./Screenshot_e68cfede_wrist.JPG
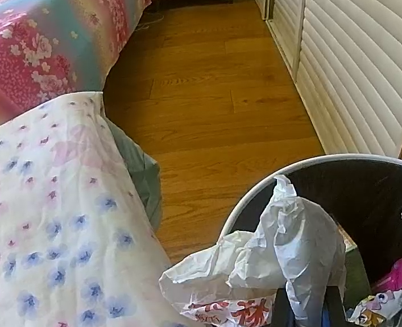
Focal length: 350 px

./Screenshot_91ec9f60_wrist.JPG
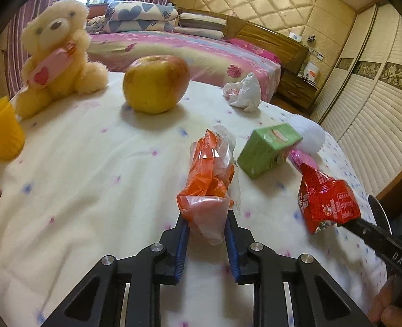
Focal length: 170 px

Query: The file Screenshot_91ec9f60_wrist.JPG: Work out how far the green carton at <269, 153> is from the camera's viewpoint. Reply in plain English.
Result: Along the camera's viewing axis, the green carton at <269, 153> is 162 millimeters out.
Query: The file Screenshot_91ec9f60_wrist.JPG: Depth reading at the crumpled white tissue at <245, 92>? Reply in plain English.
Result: The camera sees the crumpled white tissue at <245, 92> at a depth of 278 millimeters.
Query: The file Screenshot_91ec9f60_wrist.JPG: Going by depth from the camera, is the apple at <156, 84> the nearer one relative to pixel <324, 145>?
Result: Yes
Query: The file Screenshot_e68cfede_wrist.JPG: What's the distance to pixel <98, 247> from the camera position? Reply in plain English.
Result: From where the picture was taken, pixel <98, 247> is about 192 millimeters away.
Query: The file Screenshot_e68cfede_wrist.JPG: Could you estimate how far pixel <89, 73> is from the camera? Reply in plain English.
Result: Pixel <89, 73> is at a depth of 929 millimeters.
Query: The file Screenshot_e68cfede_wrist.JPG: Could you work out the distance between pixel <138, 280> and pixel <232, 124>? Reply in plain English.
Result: As the crow flies, pixel <138, 280> to pixel <232, 124> is 922 millimeters.
